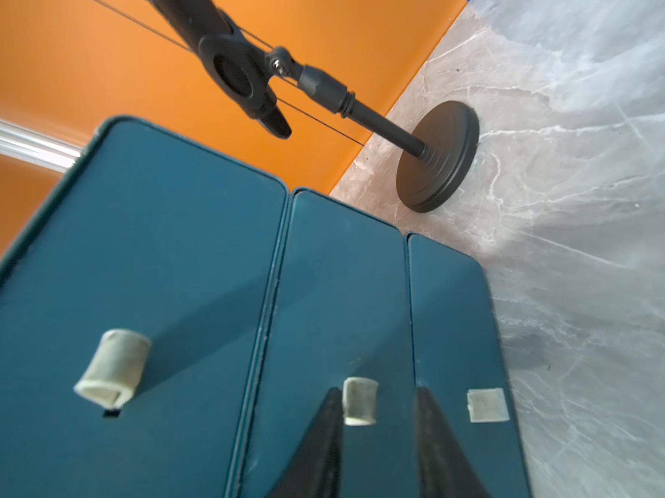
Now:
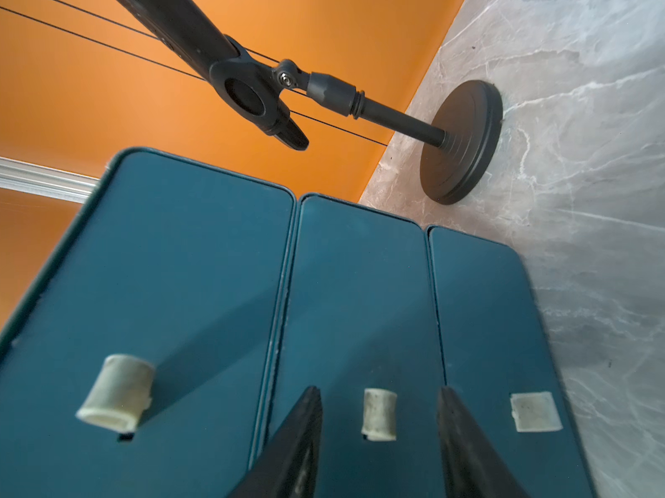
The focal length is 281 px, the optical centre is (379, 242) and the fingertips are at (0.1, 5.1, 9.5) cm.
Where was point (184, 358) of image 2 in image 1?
[175, 337]
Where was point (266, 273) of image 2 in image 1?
[256, 262]
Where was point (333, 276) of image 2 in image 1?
[323, 271]
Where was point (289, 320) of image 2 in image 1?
[278, 309]
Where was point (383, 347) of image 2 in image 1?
[364, 340]
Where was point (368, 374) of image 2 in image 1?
[349, 364]
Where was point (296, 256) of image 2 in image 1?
[286, 248]
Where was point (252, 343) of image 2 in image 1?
[241, 328]
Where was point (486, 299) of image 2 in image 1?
[454, 304]
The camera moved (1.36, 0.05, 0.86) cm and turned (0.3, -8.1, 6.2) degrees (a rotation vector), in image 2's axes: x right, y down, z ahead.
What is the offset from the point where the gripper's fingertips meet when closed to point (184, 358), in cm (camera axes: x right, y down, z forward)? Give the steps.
Match in image 1: (175, 337)
Lens distortion: small
With the camera's turn undone = (175, 337) rotated by (-0.3, 8.1, -6.2) degrees = (240, 348)
Parallax in x = 240 - 184 = 56 px
Pixels from centre = 240 - 379 = -139 px
Depth = (focal length * move right - pixels from centre * move ahead) / parallax = (281 * 1.36 - (-139) * 0.86) / 56 = (382.16 - (-119.54)) / 56 = 501.7 / 56 = 9.0 cm
Right of the camera ≈ -6.2 cm
Down from the camera ≈ 3.5 cm
Offset = (right, down, depth) - fingertips = (-6.2, 3.5, 9.0) - (0.1, 5.1, 9.5) = (-6.3, -1.6, -0.5) cm
Between the fingers? no
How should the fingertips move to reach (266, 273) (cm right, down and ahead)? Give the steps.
Match in image 1: (256, 262)
Lens distortion: small
With the camera's turn undone = (256, 262) rotated by (-0.3, 8.1, -6.2) degrees = (304, 273)
Parallax in x = 304 - 266 = 38 px
Pixels from centre = 304 - 379 = -75 px
Depth = (focal length * move right - pixels from centre * move ahead) / parallax = (281 * 1.36 - (-75) * 0.86) / 38 = (382.16 - (-64.5)) / 38 = 446.66 / 38 = 11.8 cm
Right of the camera = (x - centre x) * depth / focal length = (266 - 379) * 11.8 / 281 = -4.7 cm
Down from the camera = (y - centre y) * depth / focal length = (273 - 242) * 11.8 / 281 = 1.3 cm
Offset = (right, down, depth) - fingertips = (-4.7, 1.3, 11.8) - (0.1, 5.1, 9.5) = (-4.8, -3.8, 2.3) cm
Between the fingers? no
